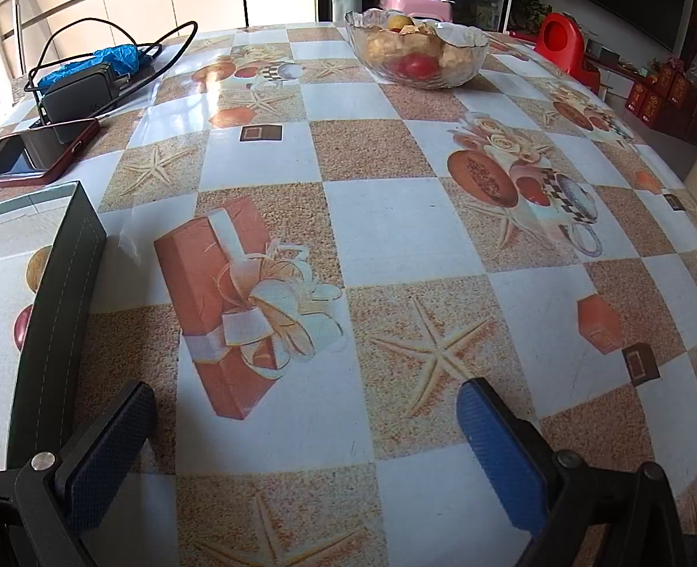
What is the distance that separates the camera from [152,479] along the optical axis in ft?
0.282

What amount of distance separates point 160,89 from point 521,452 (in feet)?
1.079

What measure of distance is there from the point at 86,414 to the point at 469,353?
13.8cm

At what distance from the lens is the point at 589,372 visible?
0.119 metres

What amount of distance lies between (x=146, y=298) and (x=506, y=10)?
218.2 cm

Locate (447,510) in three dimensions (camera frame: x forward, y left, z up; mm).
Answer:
(90, -32, -68)

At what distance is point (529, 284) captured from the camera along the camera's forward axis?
0.143 m

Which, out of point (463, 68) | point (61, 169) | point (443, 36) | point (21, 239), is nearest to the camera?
point (21, 239)

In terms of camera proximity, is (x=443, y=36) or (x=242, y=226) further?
(x=443, y=36)

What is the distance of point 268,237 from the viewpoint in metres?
0.145

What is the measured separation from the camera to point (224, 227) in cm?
14.7

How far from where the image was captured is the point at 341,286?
0.134 meters

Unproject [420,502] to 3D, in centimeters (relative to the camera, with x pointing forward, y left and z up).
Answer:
(9.1, -2.3, -6.5)

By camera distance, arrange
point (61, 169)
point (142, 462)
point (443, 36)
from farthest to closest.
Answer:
point (443, 36) > point (61, 169) > point (142, 462)

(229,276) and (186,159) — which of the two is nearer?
(229,276)

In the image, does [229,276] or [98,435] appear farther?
[229,276]

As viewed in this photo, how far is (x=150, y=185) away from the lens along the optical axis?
0.163 m

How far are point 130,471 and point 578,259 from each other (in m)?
0.210

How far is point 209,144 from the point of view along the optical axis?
0.185 m

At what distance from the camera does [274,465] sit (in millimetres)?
94

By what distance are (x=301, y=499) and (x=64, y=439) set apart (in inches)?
3.23

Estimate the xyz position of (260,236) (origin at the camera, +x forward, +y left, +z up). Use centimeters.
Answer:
(14.6, 3.7, 2.0)

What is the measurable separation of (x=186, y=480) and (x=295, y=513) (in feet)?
0.112
